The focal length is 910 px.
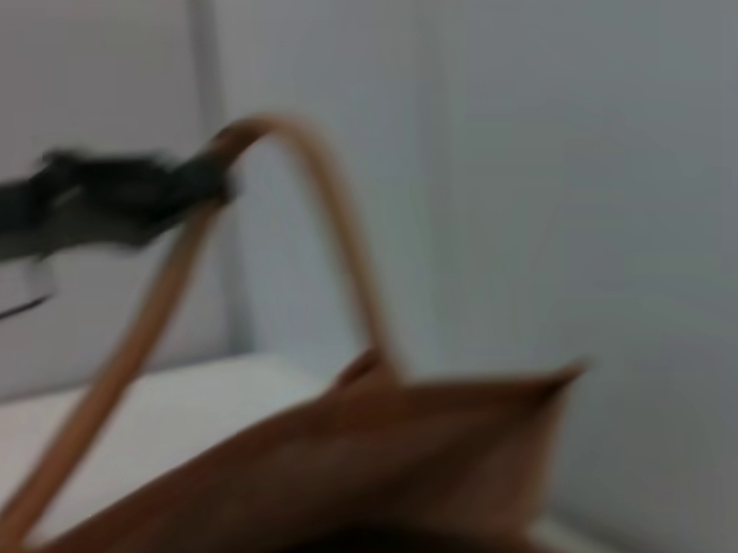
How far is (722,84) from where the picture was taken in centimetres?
41.3

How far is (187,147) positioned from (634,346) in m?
0.53

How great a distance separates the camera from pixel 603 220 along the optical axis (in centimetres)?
48.3

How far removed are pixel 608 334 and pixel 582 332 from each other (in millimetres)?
18

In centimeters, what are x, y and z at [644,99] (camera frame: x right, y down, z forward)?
(13.3, -8.6, 44.9)

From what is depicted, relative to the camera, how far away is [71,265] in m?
0.82

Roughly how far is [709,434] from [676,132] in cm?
14.5

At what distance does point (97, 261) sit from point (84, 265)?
0.01 metres

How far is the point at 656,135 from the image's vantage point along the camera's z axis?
1.463 ft

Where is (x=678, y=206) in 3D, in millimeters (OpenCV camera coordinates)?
(147, -33, 442)

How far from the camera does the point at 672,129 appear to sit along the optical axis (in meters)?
0.44

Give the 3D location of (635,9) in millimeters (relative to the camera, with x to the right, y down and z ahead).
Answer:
(128, -129, 446)

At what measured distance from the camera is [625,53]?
45.5 cm

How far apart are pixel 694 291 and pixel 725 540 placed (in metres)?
0.12

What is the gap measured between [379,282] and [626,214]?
240mm

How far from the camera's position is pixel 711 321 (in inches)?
17.23

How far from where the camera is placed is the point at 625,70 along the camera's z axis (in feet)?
1.50

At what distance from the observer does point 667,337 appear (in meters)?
0.46
